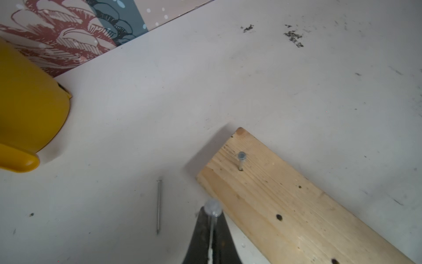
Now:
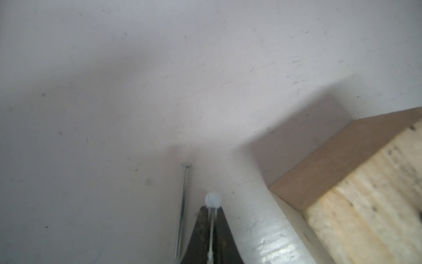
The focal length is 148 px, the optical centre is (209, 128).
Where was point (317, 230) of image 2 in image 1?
[201, 182]
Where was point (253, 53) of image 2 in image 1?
[186, 121]
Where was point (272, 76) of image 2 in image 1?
[196, 128]
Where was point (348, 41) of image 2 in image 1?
[229, 104]
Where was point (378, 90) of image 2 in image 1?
[247, 122]
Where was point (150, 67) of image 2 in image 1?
[139, 139]
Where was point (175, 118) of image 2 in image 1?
[152, 160]
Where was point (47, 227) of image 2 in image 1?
[89, 233]
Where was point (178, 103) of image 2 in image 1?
[153, 152]
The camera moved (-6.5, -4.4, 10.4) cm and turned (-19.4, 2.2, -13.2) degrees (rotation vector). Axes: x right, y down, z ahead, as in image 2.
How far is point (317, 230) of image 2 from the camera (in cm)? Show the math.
Match in image 1: (201, 182)
Lens distortion: small, but non-square pixels can throw off triangulation
Depth by eye ≈ 6.1 cm
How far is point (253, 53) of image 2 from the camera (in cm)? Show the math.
Match in image 1: (186, 121)
Lens distortion: small, but non-square pixels can throw off triangulation
Depth by eye ≈ 11.2 cm
